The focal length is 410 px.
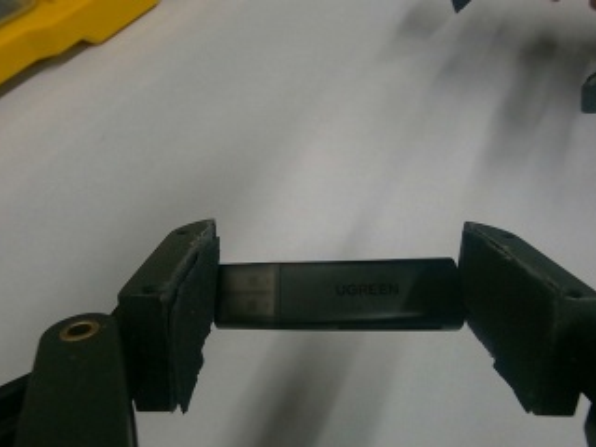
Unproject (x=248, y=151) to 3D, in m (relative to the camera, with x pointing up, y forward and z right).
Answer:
(0.034, 0.195, -0.024)

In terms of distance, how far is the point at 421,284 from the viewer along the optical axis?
0.09 m

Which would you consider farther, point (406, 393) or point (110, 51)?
point (110, 51)

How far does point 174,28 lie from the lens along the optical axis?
0.786 ft

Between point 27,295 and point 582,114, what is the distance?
0.977 ft

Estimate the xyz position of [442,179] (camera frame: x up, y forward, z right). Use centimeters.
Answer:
(2.2, 20.0, 7.2)

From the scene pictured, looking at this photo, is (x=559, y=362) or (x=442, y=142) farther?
(x=442, y=142)

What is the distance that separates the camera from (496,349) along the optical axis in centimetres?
7.9

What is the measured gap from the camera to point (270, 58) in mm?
234

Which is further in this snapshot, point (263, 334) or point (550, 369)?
point (263, 334)

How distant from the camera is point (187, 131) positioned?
19.7 centimetres

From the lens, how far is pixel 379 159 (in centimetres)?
20.2

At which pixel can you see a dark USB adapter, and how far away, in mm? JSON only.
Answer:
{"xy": [338, 295], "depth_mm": 89}

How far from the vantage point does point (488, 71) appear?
0.25m

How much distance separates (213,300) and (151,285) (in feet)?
0.08

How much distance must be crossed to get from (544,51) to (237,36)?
0.20 m

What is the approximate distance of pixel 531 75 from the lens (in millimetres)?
252

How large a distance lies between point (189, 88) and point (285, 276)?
158mm
